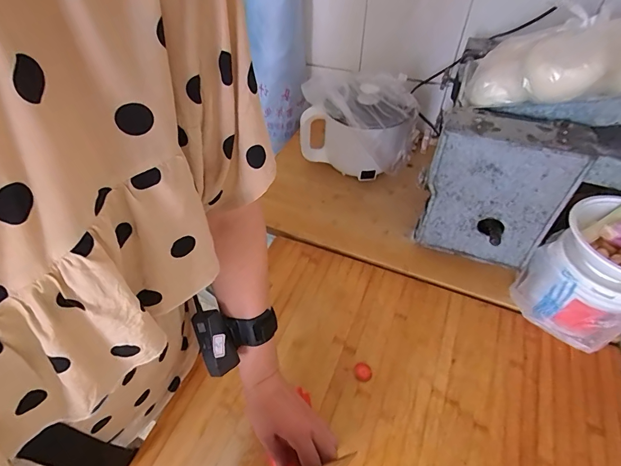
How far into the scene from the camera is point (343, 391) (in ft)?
1.757

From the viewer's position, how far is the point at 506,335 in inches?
23.48

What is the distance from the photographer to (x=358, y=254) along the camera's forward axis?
2.268ft

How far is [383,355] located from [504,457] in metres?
0.182

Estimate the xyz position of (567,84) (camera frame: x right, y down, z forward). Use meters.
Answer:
(0.291, -0.169, 0.456)

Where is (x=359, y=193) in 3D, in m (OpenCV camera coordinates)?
(0.100, -0.084, 0.803)

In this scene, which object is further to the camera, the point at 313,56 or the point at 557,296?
the point at 313,56

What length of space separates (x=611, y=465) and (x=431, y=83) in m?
0.733

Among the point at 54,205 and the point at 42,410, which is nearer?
the point at 54,205

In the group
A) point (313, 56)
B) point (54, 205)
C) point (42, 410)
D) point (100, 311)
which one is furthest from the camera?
point (313, 56)

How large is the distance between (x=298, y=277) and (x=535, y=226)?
36.8 cm

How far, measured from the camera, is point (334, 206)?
2.506 feet

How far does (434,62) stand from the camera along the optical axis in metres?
0.849

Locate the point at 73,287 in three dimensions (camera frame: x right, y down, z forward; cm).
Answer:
(-13.4, 3.1, 19.8)

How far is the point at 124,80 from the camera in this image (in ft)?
0.614

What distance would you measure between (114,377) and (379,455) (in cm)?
36.5

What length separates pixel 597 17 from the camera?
504 mm

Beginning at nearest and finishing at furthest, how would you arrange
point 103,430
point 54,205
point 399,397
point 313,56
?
point 54,205 < point 103,430 < point 399,397 < point 313,56

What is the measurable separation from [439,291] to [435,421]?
213mm

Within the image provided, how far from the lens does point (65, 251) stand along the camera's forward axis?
0.188 metres

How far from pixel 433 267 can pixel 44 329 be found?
1.930ft

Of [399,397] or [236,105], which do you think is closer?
[236,105]

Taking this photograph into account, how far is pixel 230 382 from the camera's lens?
532 mm
